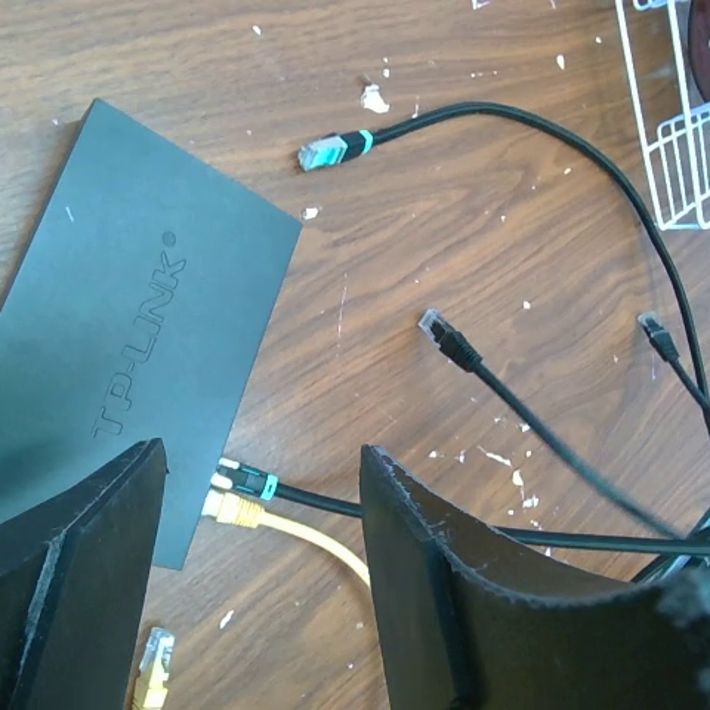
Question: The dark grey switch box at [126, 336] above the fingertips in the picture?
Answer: Yes

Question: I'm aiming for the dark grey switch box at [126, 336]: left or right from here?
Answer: Left

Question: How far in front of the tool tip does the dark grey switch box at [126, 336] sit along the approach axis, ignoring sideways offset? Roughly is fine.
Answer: 7 centimeters

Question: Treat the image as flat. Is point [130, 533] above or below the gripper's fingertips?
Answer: Below

